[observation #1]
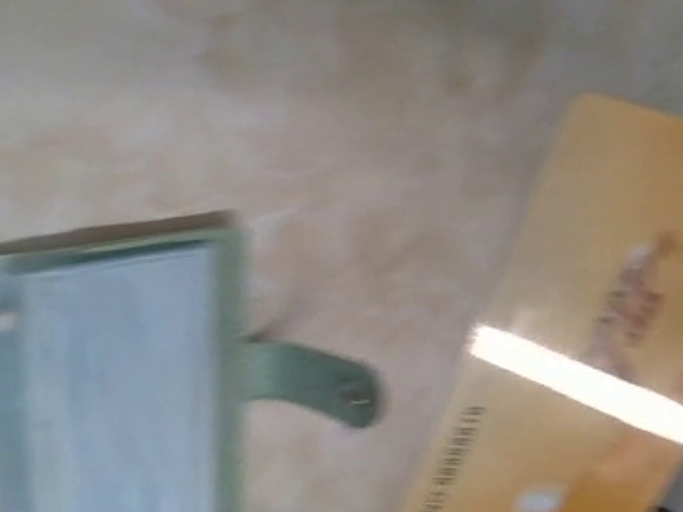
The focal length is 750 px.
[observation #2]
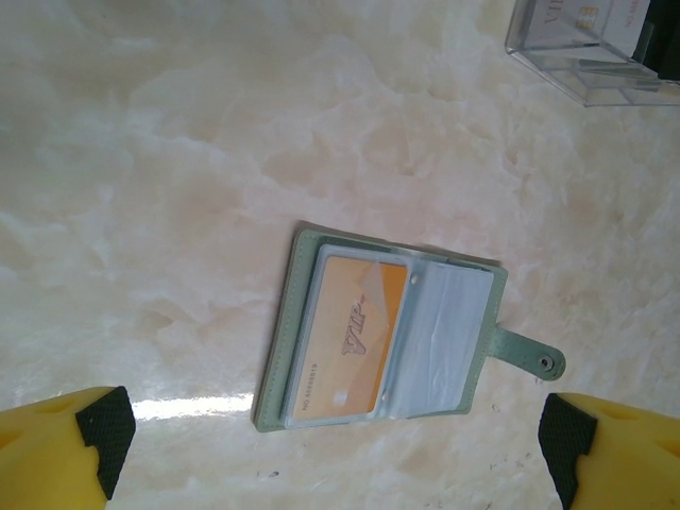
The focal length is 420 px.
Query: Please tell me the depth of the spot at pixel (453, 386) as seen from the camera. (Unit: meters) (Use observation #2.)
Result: Approx. 0.272 metres
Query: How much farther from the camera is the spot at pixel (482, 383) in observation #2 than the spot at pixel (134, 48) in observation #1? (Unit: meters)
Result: 0.099 metres
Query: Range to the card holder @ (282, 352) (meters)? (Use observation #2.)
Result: Approx. 0.207 metres
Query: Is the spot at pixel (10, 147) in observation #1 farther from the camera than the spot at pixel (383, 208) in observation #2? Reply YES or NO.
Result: NO
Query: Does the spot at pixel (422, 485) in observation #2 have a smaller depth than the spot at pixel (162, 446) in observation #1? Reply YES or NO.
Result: NO
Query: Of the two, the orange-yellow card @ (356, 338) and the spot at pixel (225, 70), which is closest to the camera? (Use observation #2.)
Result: The spot at pixel (225, 70)
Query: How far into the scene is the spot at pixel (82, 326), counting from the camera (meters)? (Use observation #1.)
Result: Approx. 0.195 metres
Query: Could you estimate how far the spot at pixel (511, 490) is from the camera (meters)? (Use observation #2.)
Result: Approx. 0.351 metres
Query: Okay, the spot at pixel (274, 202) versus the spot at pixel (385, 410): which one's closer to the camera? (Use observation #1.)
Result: The spot at pixel (274, 202)
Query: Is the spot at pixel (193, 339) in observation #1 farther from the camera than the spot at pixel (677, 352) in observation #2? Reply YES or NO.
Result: NO
